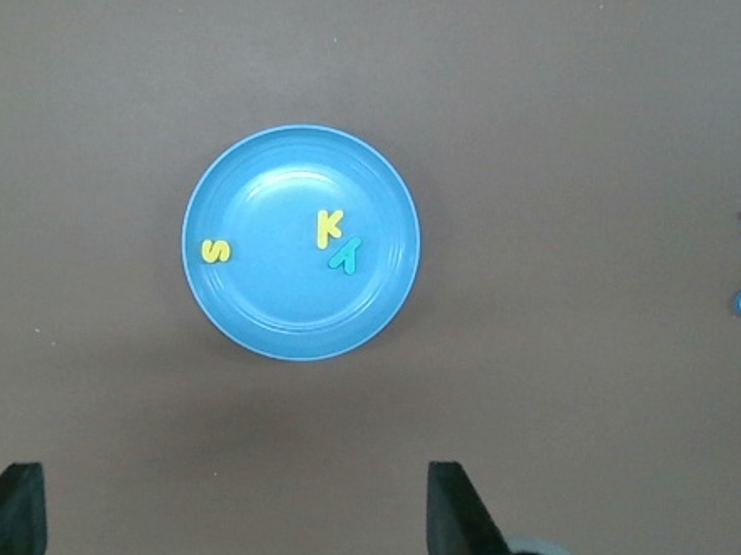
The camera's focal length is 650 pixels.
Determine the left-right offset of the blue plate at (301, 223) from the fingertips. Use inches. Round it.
right: 1in
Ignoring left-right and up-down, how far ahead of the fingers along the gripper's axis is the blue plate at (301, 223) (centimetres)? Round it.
40cm
